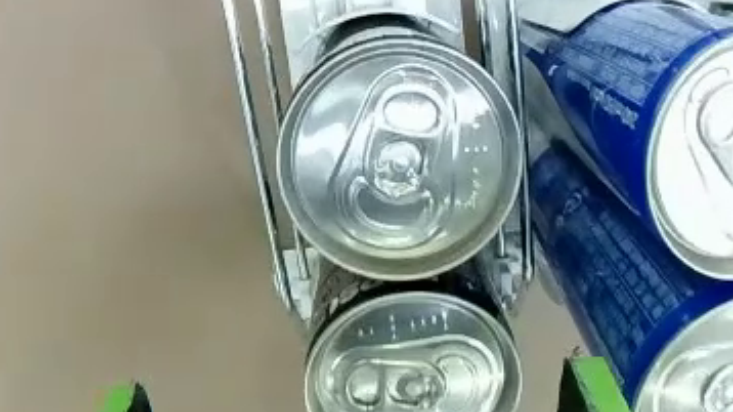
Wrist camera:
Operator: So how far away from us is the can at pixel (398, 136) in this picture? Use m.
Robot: 0.154 metres
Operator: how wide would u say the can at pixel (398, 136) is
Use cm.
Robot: 5.3 centimetres
